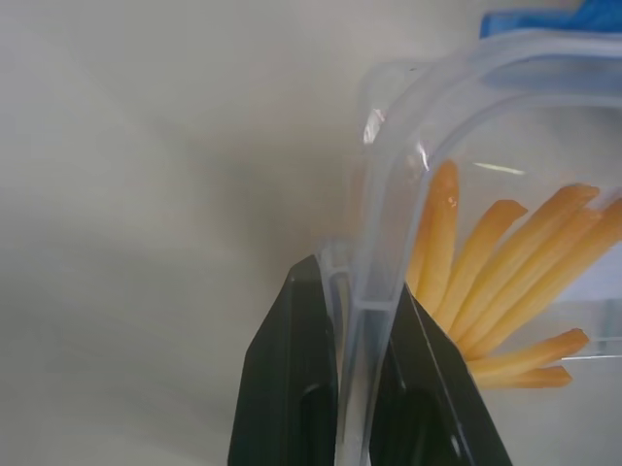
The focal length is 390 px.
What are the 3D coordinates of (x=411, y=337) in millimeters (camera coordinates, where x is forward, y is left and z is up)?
(67, -18, -18)

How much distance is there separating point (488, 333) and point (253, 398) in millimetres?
82

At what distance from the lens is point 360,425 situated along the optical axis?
7.2 cm

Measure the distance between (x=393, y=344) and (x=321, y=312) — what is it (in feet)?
0.045

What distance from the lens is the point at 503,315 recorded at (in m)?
0.113

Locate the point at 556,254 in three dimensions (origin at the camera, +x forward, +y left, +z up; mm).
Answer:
(110, -71, -6)

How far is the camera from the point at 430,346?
2.63 inches

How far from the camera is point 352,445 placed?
0.233 feet

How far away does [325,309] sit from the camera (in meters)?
0.070

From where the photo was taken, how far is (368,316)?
79 mm

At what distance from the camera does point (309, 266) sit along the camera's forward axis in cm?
8.0

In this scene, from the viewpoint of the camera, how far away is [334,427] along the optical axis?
0.203 ft

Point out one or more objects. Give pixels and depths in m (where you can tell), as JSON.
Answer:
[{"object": "transparent lip", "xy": [384, 282]}, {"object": "sticks", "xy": [506, 282], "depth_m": 0.110}]
